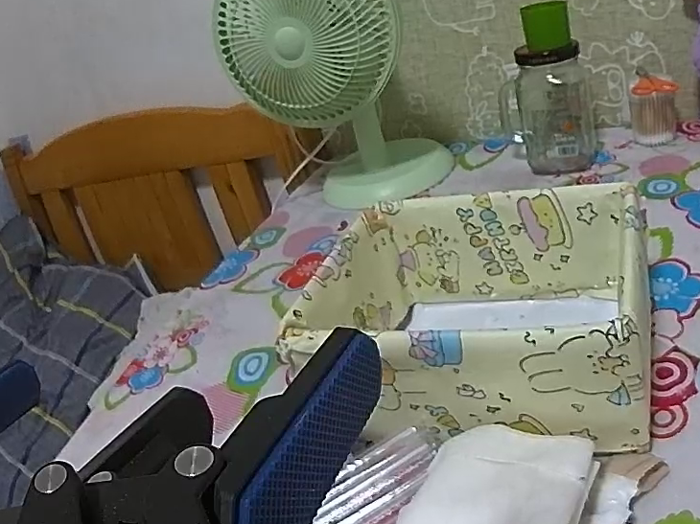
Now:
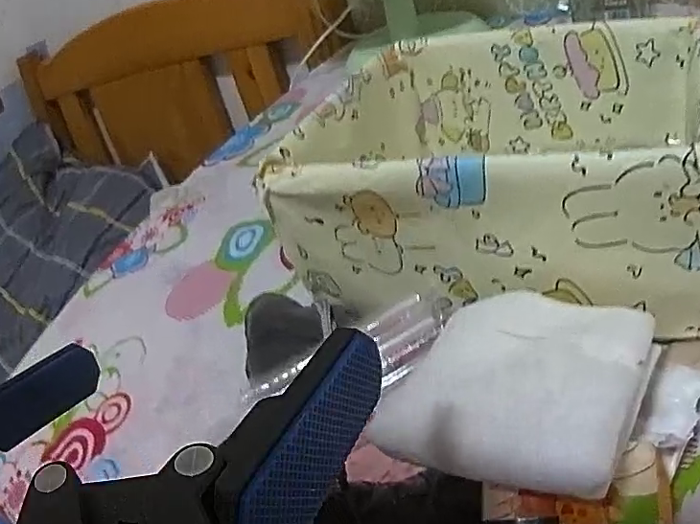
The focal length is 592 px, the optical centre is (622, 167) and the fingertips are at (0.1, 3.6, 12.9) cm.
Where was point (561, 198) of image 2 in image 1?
[519, 361]
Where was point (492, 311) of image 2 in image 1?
[473, 443]
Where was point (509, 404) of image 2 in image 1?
[490, 512]
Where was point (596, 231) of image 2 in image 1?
[547, 382]
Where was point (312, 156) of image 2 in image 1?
[320, 316]
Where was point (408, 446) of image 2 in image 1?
out of view
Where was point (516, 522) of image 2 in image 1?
out of view
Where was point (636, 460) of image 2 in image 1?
out of view
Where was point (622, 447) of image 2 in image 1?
out of view
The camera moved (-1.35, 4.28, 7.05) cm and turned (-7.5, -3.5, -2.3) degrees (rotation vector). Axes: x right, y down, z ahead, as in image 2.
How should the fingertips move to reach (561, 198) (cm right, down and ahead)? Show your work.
Match in image 1: (519, 361)
Lens distortion: too large to triangulate
Estimated depth ≈ 20.9 cm
Right of the camera = (x − centre x) × depth / focal length = (561 − 622) × 20.9 / 592 = -2.2 cm
Down from the camera = (y − centre y) × depth / focal length = (198 − 167) × 20.9 / 592 = 1.1 cm
Offset = (right, down, depth) − fingertips = (-2.2, 1.1, 20.9) − (0.1, 3.6, 12.9) = (-2.3, -2.5, 8.0) cm
Would closing now pinch that exact spot? no
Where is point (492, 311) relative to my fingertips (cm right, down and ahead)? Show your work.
Match in image 1: (473, 443)
Lens distortion: too large to triangulate
Estimated depth ≈ 19.7 cm
Right of the camera ≈ -4.5 cm
Down from the camera ≈ 5.0 cm
Offset = (right, down, depth) − fingertips = (-4.5, 5.0, 19.7) − (0.1, 3.6, 12.9) = (-4.6, 1.4, 6.8) cm
Would closing now pinch that exact spot? no
